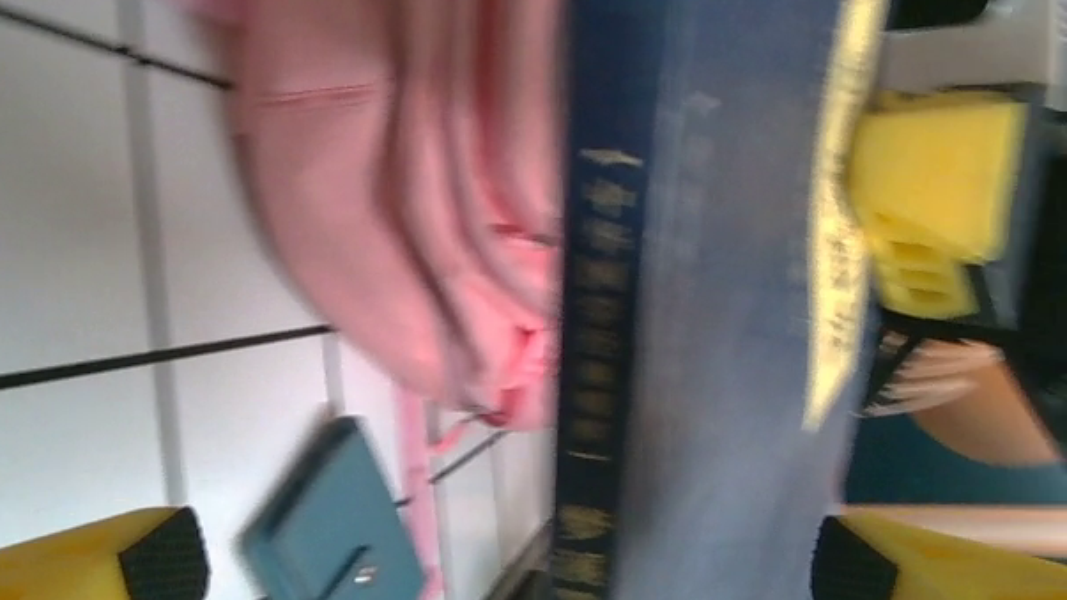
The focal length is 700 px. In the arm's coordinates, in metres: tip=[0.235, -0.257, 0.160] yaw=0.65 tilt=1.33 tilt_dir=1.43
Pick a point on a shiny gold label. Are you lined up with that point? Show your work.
Shiny gold label: at (837, 252)
Where the gripper would land, going straight down: left of the image
Error right in the image: about 0.054 m
Error up in the image: about 0.054 m
Image right, in the arm's axes = (cos(yaw), sin(yaw)) = (cos(0.65), sin(0.65)) = (0.796, 0.605)
Image up, in the arm's axes = (-sin(yaw), cos(yaw)) = (-0.605, 0.796)
Move = error right * image right + error up * image up = 0.054 * (0.796, 0.605) + 0.054 * (-0.605, 0.796) = (0.010, 0.076) m
New position = tip + move = (0.235, -0.257) + (0.010, 0.076) = (0.245, -0.181) m
Distance to move = sqrt(0.010^2 + 0.076^2) = 0.077 m
Lined up (within 0.02 m)? 0.077 >= 0.02, so no
